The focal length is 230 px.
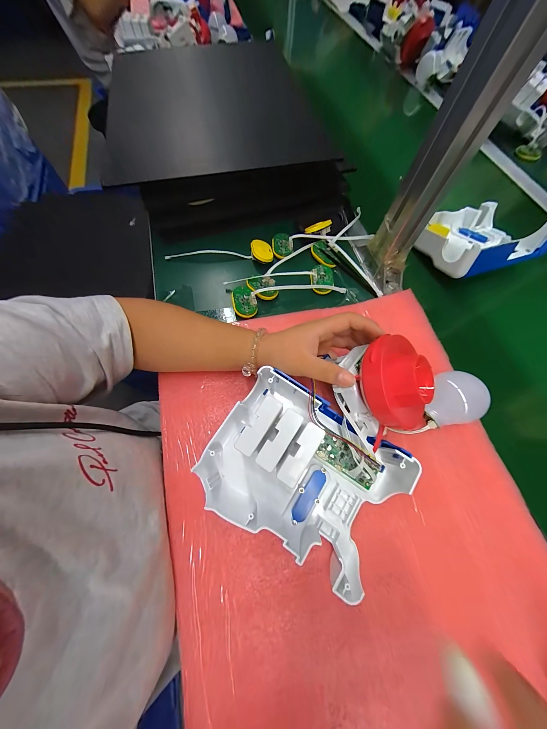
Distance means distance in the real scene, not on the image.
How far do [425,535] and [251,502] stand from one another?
187 millimetres

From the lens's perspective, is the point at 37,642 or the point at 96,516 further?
the point at 96,516

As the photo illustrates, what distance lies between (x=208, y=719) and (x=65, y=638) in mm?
150

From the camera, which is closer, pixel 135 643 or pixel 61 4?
pixel 135 643

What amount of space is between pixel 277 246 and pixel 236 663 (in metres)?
0.50

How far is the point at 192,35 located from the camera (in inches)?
24.47

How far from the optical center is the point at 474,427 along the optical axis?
0.928ft

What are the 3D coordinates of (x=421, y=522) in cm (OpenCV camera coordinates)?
(16.0, 17.0, 24.8)

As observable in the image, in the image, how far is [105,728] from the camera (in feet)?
0.46

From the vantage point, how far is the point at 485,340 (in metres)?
0.82

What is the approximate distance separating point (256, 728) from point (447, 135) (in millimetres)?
563

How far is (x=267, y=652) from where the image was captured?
20.6 centimetres

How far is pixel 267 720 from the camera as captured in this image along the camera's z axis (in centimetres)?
19.3

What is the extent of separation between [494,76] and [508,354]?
89.5cm

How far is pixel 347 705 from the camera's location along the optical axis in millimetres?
195

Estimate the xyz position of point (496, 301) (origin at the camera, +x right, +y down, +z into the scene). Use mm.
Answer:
(610, -172, 628)

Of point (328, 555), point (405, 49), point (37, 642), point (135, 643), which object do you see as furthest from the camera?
point (405, 49)

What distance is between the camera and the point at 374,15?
2.683 feet

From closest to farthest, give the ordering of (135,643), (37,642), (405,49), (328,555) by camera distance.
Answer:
1. (37,642)
2. (135,643)
3. (328,555)
4. (405,49)

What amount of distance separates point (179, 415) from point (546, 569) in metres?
0.42

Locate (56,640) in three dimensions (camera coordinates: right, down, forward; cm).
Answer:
(-13.4, 17.0, 14.1)

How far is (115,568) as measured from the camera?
0.588 ft

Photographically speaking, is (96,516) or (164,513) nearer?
(96,516)
